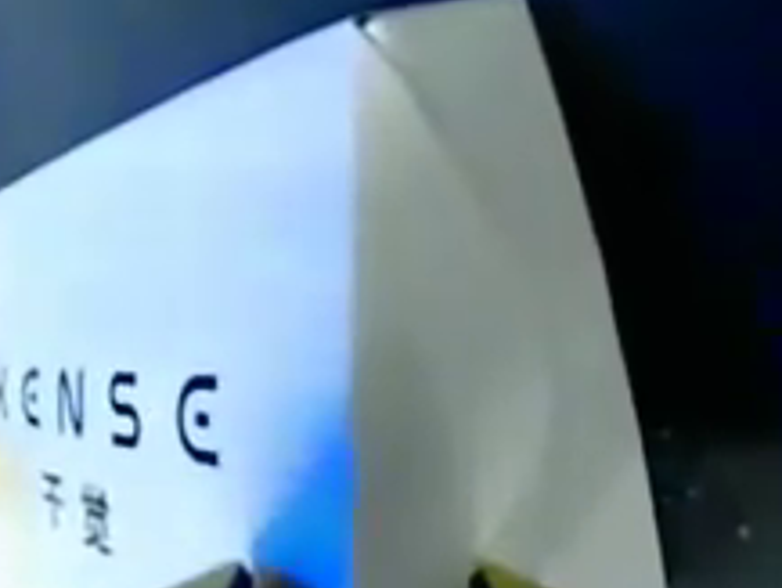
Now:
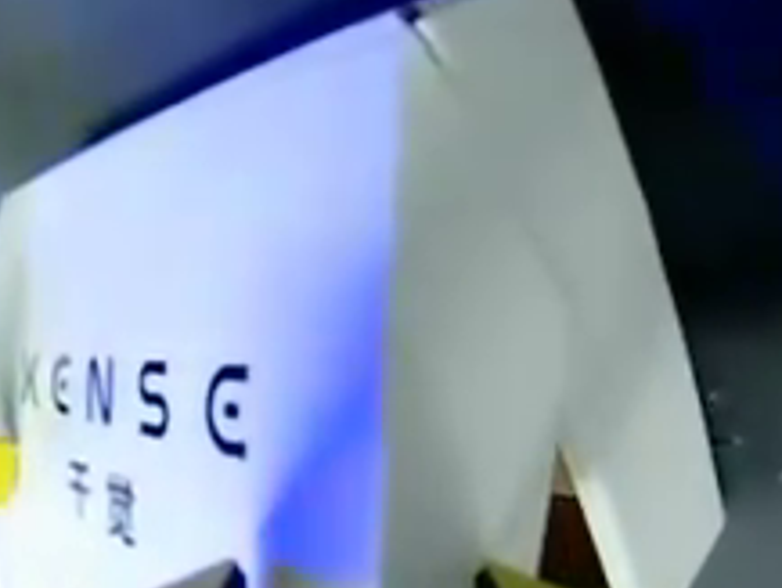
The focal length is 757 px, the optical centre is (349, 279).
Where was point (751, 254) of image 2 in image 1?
[705, 281]
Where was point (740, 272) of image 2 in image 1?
[694, 302]
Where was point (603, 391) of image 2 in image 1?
[536, 403]
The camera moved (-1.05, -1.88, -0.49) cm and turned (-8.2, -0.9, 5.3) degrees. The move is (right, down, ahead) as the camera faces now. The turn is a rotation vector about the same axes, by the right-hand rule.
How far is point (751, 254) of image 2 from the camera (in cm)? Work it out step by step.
In image 1: (705, 281)
Lens distortion: too large to triangulate
Estimated depth ≈ 12.8 cm
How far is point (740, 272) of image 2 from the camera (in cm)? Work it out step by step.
In image 1: (694, 302)
Lens distortion: too large to triangulate
Estimated depth ≈ 13.2 cm
